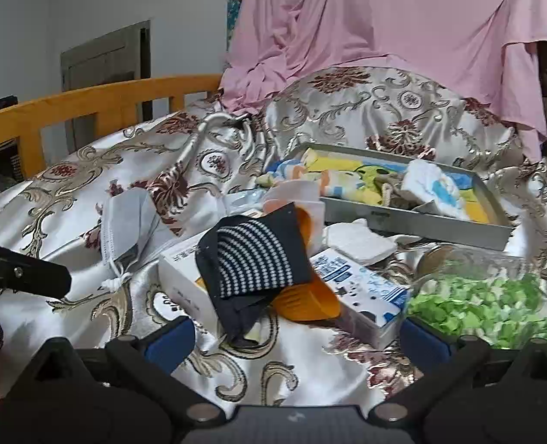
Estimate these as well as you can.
Comparing the blue-white box located at (358, 292) and the pink sheet located at (402, 20), the more distant object is the pink sheet.
In the depth comparison of the orange scoop located at (307, 296) and the white-blue sock located at (434, 188), the closer one is the orange scoop.
Point (192, 263) is at a depth of 26 cm.
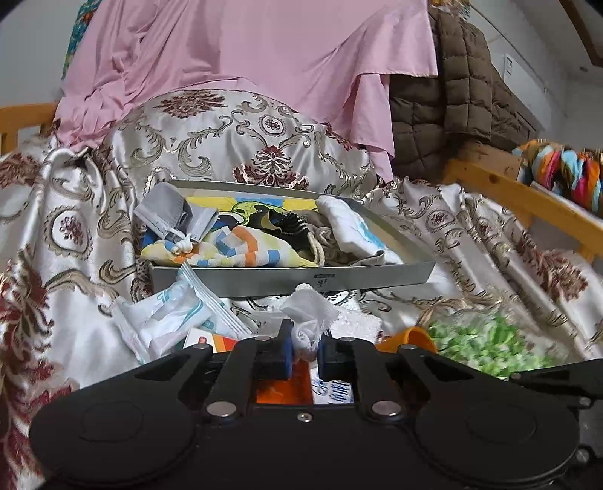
Comparing the floral satin bedspread located at (234, 140) and the shallow grey metal tray located at (377, 277), the more distant object is the floral satin bedspread.
In the depth comparison of the crumpled white gauzy cloth located at (310, 315) and point (215, 300), the closer one is the crumpled white gauzy cloth located at (310, 315).
Point (346, 362) is at a depth of 10 cm.
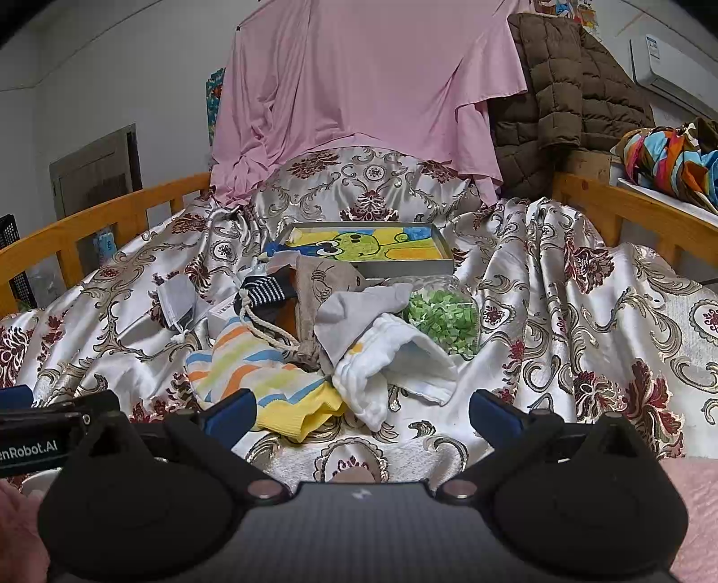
Comparing point (312, 104) and the white cloth pouch located at (395, 359), the more distant object is point (312, 104).
In the depth comparison of the picture tray located at (373, 247) and point (242, 105), the closer one is the picture tray located at (373, 247).
The striped cloth located at (251, 363) is at a depth of 30 cm.
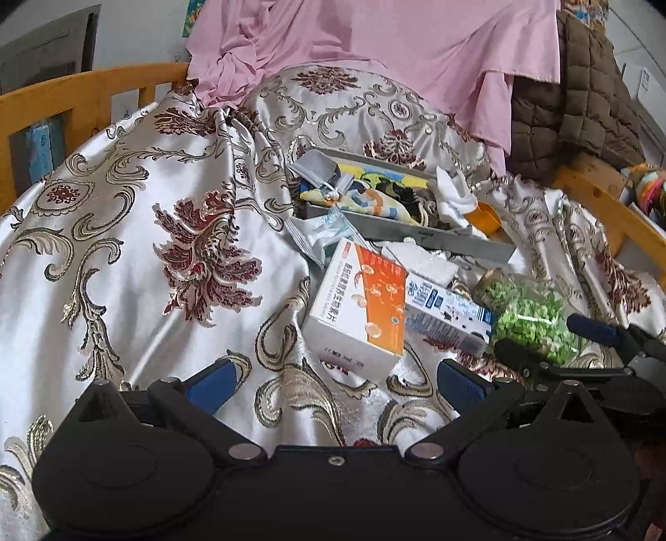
Comparing point (520, 336) and the grey pouch located at (316, 169), the more distant object is the grey pouch located at (316, 169).
In the depth comparison of the orange cup located at (485, 221) and the small milk carton located at (448, 316), the closer one is the small milk carton.
The shallow metal tray located at (433, 239) is at a depth of 43 cm.
